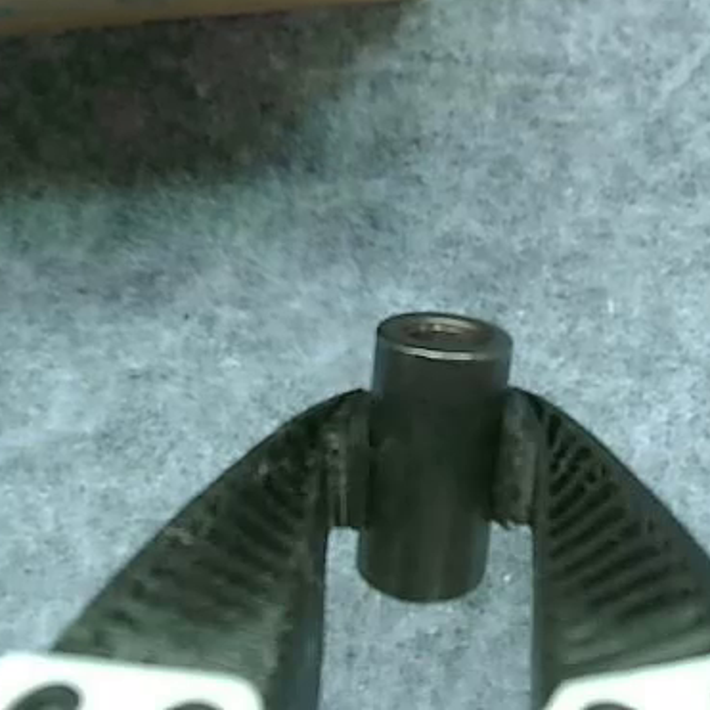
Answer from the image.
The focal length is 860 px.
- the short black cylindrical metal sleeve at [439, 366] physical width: 17mm
